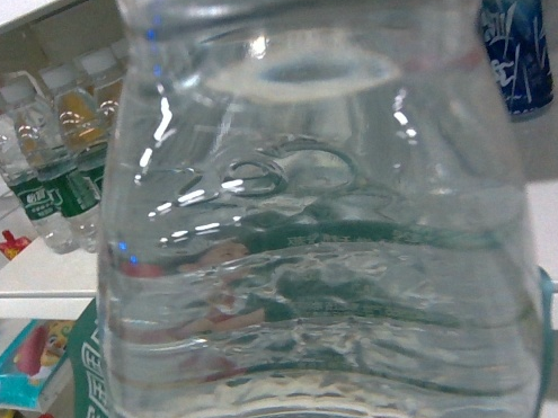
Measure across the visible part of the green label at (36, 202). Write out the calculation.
Physical size ≈ 5.2 cm
Edge pixels: (23, 181), (45, 217)
Size in the image = √((45 - 23)² + (217 - 181)²) = 42 px
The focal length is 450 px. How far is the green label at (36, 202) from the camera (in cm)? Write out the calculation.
Depth = focal length × physical size / size in the image = 450 × 5.2 / 42 = 55.7 cm
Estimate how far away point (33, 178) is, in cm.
55.7
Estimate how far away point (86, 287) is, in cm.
52.4
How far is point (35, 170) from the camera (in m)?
0.54
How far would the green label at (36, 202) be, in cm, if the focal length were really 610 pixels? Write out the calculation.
Depth = focal length × physical size / size in the image = 610 × 5.2 / 42 = 75.5 cm
